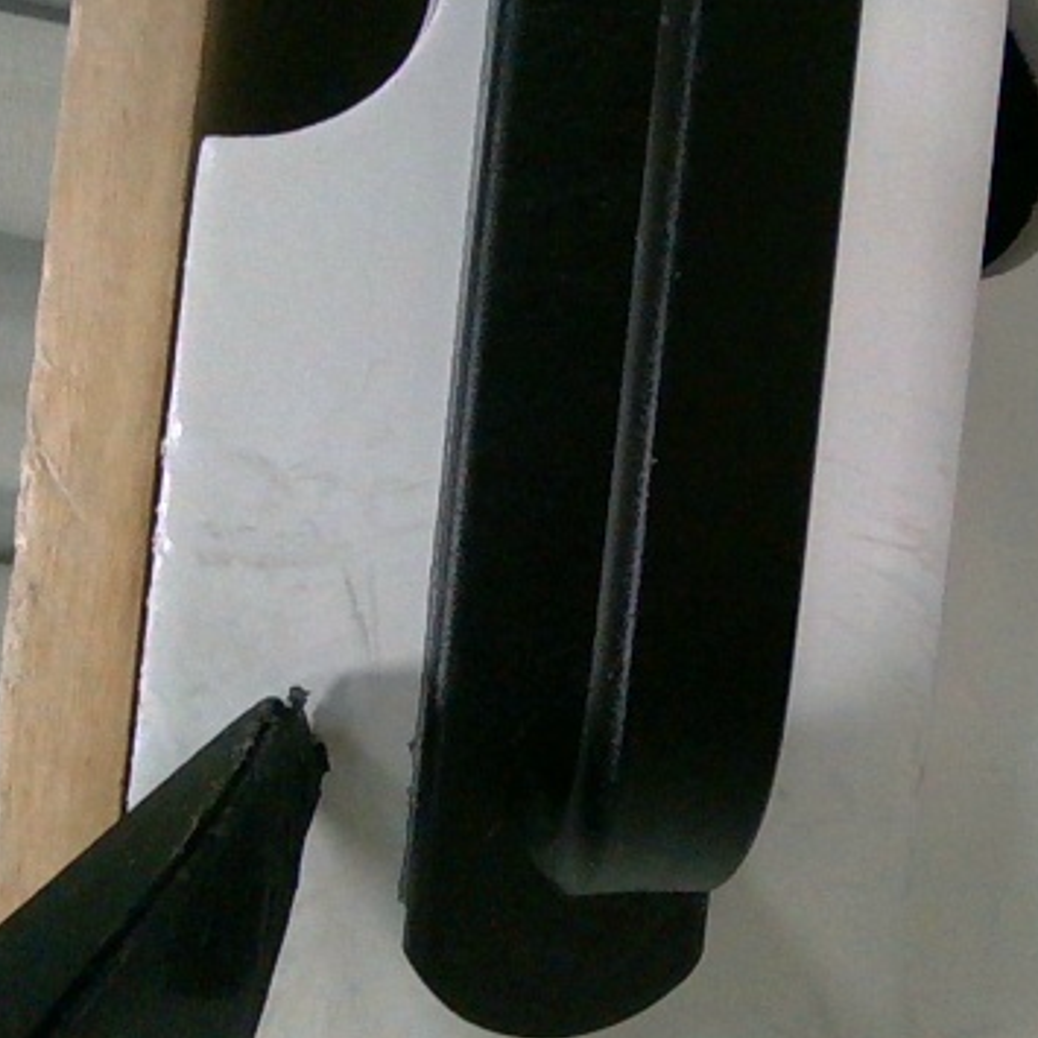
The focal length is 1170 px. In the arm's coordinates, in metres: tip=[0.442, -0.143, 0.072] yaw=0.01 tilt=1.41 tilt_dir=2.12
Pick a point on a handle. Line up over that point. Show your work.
Handle: pixel (644, 361)
Going straight down, the gripper lands at: (745, 677)
Gap right in the picture ≈ 0.018 m (measured in the arm's xy plane; from this camera angle, the point appears left of the landing spot)
Gap up in the picture ≈ 0.019 m
Picture right, in the arm's axes = (cos(yaw), sin(yaw)) = (cos(0.01), sin(0.01)) = (1.000, 0.010)
Picture up, in the arm's axes = (-sin(yaw), cos(yaw)) = (-0.010, 1.000)
Move = gap right · picture right + gap up · picture up = 0.018 · (1.000, 0.010) + 0.019 · (-0.010, 1.000) = (0.018, 0.019) m
Goal = tip + move = (0.442, -0.143) + (0.018, 0.019) = (0.460, -0.124) m
Length of the move = √(0.018² + 0.019²) = 0.026 m
Lined up to begin with (within 0.02 m)? 0.026 ≥ 0.02, so no
